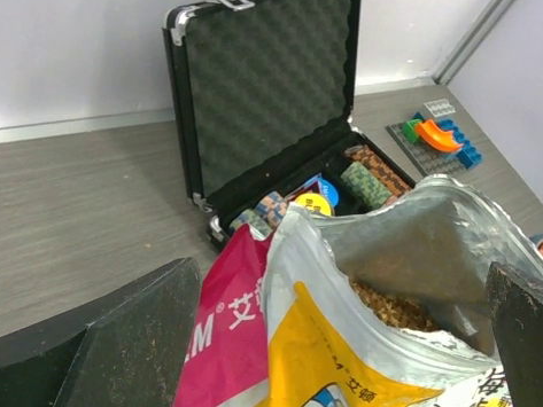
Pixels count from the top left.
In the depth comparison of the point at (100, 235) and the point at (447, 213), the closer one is the point at (447, 213).
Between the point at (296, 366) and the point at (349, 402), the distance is 4.3 cm.
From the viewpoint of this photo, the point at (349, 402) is 24.8 cm away.
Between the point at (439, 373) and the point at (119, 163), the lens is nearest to the point at (439, 373).
